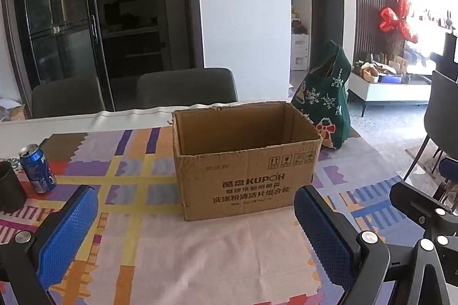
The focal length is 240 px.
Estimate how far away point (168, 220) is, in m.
0.406
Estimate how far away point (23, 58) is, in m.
1.589
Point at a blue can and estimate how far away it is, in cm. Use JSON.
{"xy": [37, 168], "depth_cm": 43.6}
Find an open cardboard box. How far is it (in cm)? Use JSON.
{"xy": [247, 162], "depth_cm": 33.8}
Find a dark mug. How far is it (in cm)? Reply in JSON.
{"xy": [3, 192], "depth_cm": 38.0}
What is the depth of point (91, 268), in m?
0.308
